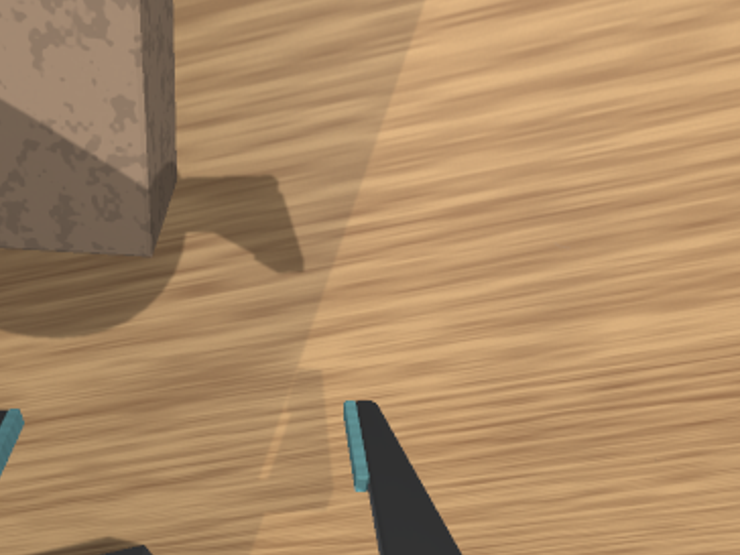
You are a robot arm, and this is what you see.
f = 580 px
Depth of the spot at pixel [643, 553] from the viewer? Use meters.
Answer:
0.239 m
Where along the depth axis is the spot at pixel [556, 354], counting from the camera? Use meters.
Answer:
0.178 m
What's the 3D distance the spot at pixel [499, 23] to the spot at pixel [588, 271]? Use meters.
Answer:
0.069 m
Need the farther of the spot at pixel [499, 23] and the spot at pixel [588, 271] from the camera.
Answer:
The spot at pixel [588, 271]
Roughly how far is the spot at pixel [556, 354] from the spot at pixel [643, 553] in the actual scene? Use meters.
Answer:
0.115 m
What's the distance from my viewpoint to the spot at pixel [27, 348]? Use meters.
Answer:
0.150 m
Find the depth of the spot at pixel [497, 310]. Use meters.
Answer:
0.166 m
